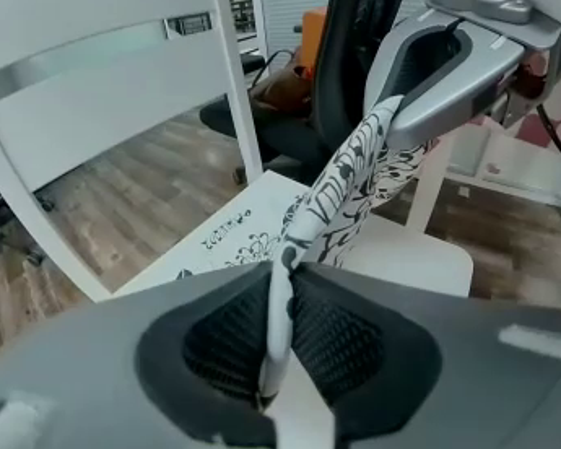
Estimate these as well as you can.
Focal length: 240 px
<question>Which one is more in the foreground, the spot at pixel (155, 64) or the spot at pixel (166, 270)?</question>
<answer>The spot at pixel (155, 64).</answer>
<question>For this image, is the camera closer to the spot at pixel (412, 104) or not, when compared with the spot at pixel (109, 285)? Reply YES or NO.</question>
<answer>YES.</answer>
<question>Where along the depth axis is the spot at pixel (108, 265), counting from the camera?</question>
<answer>Approximately 910 mm.</answer>
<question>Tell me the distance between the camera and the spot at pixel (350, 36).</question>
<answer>Approximately 361 mm.</answer>
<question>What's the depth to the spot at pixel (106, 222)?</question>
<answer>Approximately 1060 mm.</answer>
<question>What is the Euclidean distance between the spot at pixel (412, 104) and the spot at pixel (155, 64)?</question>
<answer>Approximately 293 mm.</answer>
